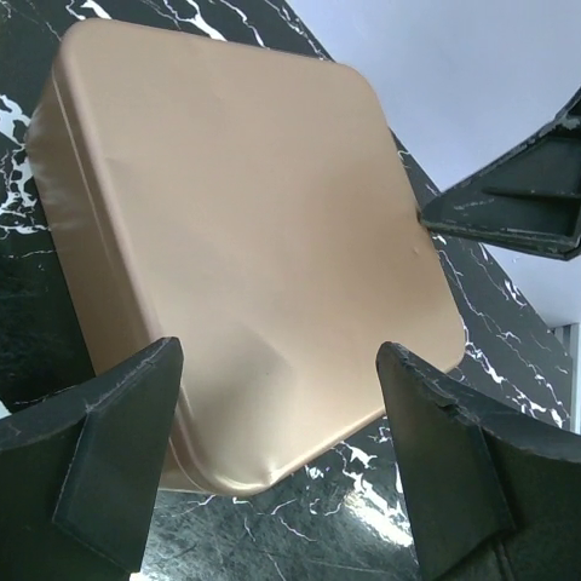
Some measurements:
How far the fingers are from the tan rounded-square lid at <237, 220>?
Approx. 6.4 centimeters
